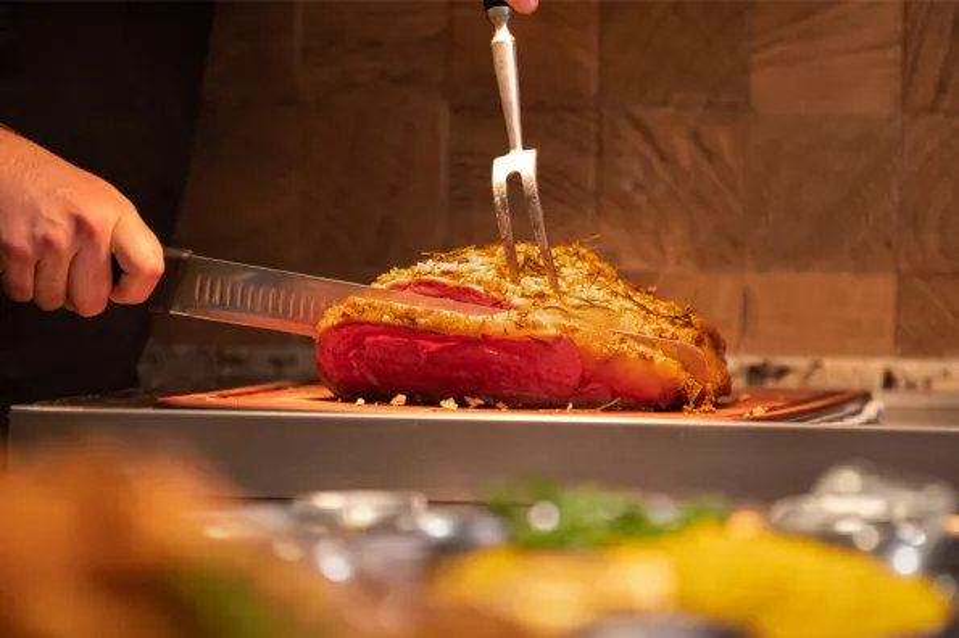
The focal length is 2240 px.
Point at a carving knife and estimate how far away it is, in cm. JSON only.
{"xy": [308, 302], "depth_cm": 132.0}
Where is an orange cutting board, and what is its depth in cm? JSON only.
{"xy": [324, 401], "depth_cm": 128.7}
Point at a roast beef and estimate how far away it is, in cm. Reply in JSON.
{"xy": [516, 337], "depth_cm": 124.4}
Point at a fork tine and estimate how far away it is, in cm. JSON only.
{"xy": [537, 215], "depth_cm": 130.1}
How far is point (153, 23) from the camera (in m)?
1.650
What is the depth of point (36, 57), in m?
1.620
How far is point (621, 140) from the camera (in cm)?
168.5
